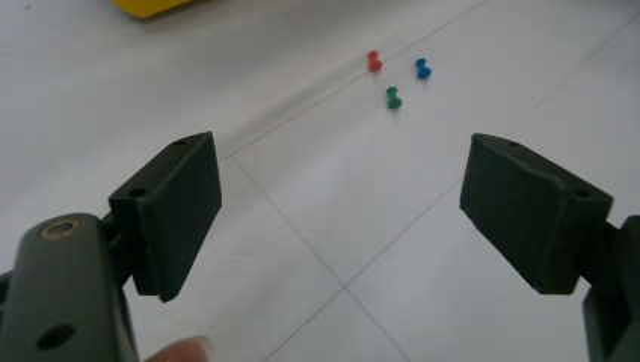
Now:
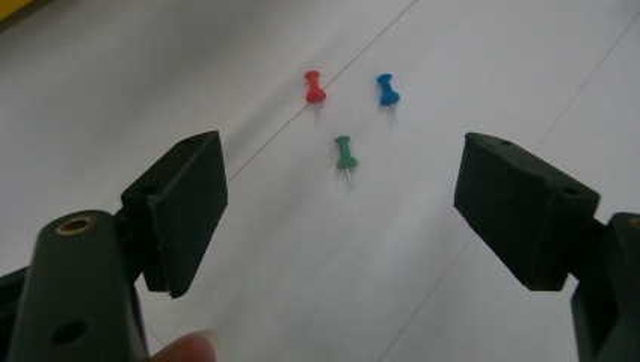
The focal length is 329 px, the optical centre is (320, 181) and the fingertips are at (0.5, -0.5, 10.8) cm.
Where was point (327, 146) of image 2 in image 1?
[379, 96]
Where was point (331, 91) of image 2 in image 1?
[385, 65]
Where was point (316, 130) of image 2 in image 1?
[372, 87]
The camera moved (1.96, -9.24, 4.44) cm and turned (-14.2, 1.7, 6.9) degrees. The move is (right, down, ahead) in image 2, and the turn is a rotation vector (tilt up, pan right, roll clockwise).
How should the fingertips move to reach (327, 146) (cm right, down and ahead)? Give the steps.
In image 1: (379, 96)
Lens distortion: small
Corrected for the turn = (379, 96) rotated by (14.2, -1.7, -6.9) degrees = (358, -5)
Parallax in y = -5 - 146 = -151 px
Pixels from centre = -5 - 181 = -186 px
Depth = (focal length · move down - pixels from centre · move ahead) / parallax = (329 · (-9.24) - (-186) · 4.44) / (-151) = (-3039.96 - (-825.84)) / (-151) = -2214.12 / (-151) = 14.7 cm
Right of the camera = (x - centre x) · depth / focal length = (327 - 320) · 14.7 / 329 = 0.3 cm
Down from the camera = (y - centre y) · depth / focal length = (146 - 181) · 14.7 / 329 = -1.6 cm
From the fingertips = (right, down, depth) - fingertips = (0.3, -1.6, 14.7) - (0.5, -0.5, 10.8) = (-0.2, -1.1, 3.9) cm
Would closing now pinch that exact spot? no
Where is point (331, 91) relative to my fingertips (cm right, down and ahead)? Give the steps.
In image 1: (385, 65)
Lens distortion: small
Corrected for the turn = (385, 65) rotated by (14.2, -1.7, -6.9) degrees = (361, -44)
Parallax in y = -44 - 91 = -135 px
Pixels from centre = -44 - 181 = -225 px
Depth = (focal length · move down - pixels from centre · move ahead) / parallax = (329 · (-9.24) - (-225) · 4.44) / (-135) = (-3039.96 - (-999)) / (-135) = -2040.96 / (-135) = 15.1 cm
Right of the camera = (x - centre x) · depth / focal length = (331 - 320) · 15.1 / 329 = 0.5 cm
Down from the camera = (y - centre y) · depth / focal length = (91 - 181) · 15.1 / 329 = -4.1 cm
From the fingertips = (right, down, depth) - fingertips = (0.5, -4.1, 15.1) - (0.5, -0.5, 10.8) = (0.0, -3.6, 4.3) cm
Would closing now pinch that exact spot? no
